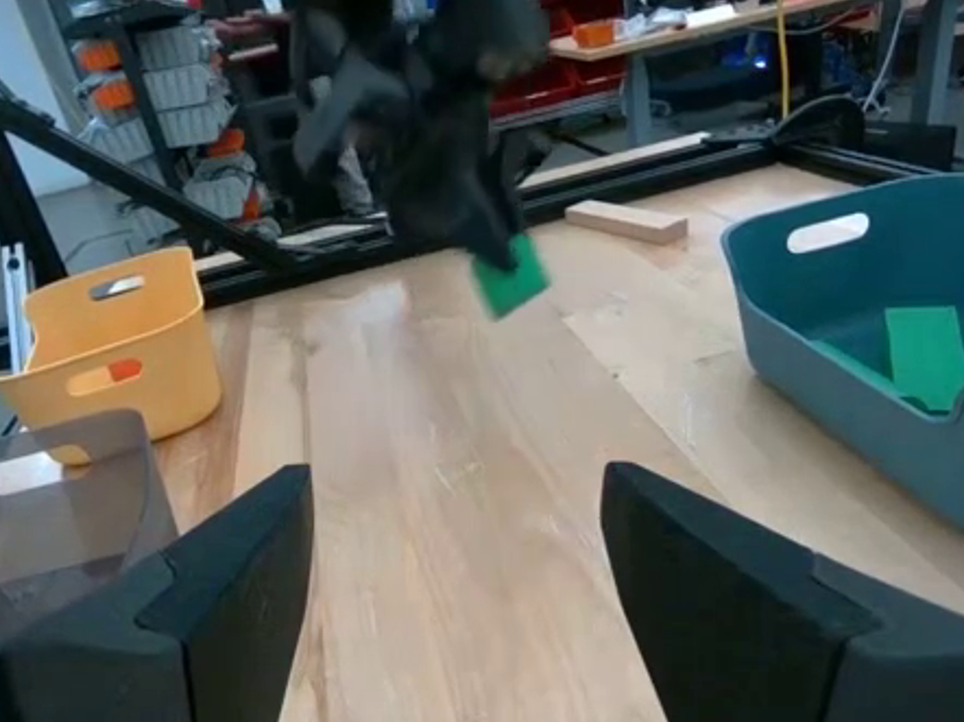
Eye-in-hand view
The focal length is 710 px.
- From the camera's view, which side of the gripper, left or right, is the same side the green block at 923,326 is on?
- Right.
- To lose sight of the green block at 923,326 as quickly as possible by panning, which way should the camera go, left or right?
- Left.
